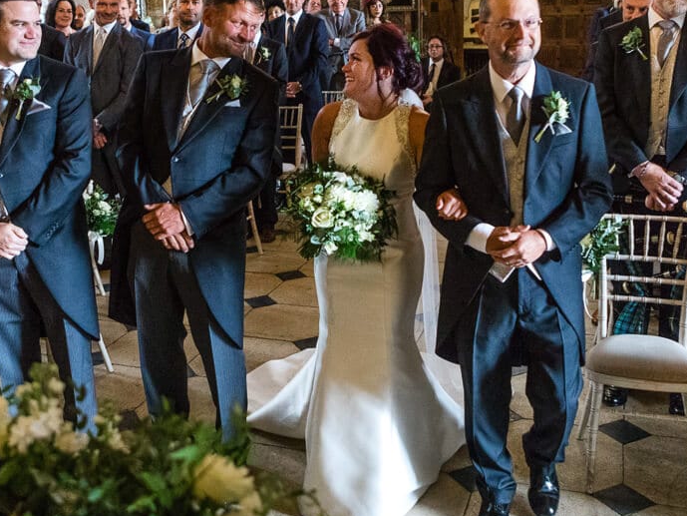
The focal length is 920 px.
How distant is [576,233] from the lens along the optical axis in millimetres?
3140

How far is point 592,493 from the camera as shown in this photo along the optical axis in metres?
3.59

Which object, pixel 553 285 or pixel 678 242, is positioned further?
pixel 678 242

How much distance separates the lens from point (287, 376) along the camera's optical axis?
4.54m

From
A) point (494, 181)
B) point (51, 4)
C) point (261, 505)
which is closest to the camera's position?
point (261, 505)

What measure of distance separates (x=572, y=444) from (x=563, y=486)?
39 centimetres

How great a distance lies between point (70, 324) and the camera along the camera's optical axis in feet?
11.7

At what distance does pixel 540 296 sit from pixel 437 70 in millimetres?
7775

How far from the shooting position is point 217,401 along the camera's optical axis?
3.65 metres

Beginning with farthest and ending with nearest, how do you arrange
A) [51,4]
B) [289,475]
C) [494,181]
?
[51,4], [289,475], [494,181]

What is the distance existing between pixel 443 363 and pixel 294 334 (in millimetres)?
1338

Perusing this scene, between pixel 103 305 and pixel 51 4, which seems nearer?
pixel 103 305

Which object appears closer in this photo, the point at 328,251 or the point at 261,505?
the point at 261,505

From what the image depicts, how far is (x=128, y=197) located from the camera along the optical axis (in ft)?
11.8

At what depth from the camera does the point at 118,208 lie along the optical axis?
4.73m

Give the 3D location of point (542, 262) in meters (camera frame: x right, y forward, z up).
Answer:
(0.68, 3.17, -0.02)

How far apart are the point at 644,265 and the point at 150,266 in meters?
2.30

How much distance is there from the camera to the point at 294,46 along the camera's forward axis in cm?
897

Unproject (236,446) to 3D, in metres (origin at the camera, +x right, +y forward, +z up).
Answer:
(-0.18, 1.60, -0.32)

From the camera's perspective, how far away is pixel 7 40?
3.33 metres

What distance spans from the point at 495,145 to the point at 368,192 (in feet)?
1.61

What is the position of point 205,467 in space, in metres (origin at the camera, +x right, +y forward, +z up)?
(-0.22, 1.46, -0.33)

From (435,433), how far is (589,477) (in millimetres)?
609
